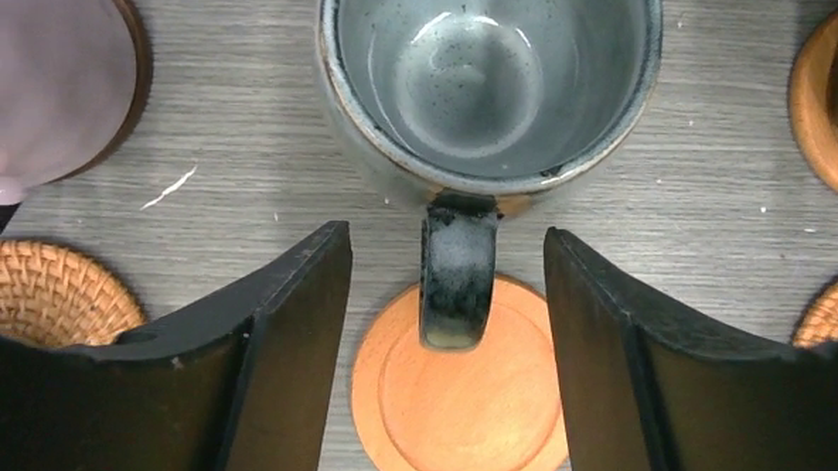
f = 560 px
Measured along the approach axis, the fingertips are short of the wicker coaster at (61, 300) by 1.0 cm.
With respect to the gripper tips, the lateral displacement of the orange-brown coaster at (460, 427) is 0.5 cm right.
The lateral offset of the wicker coaster at (61, 300) from the gripper fingertips is 14.1 cm left.
